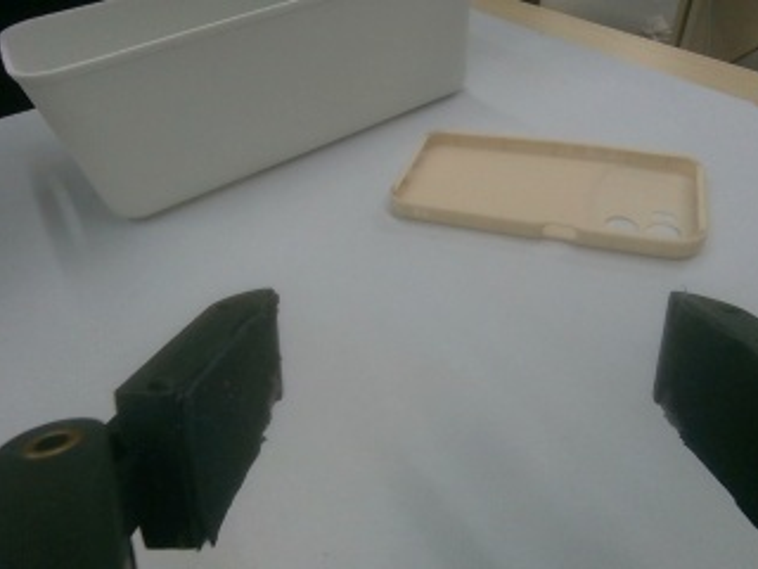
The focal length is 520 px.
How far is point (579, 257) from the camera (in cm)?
26.1
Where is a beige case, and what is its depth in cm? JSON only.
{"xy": [593, 195], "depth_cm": 29.3}
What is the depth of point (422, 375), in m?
0.218
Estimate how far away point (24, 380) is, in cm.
23.1
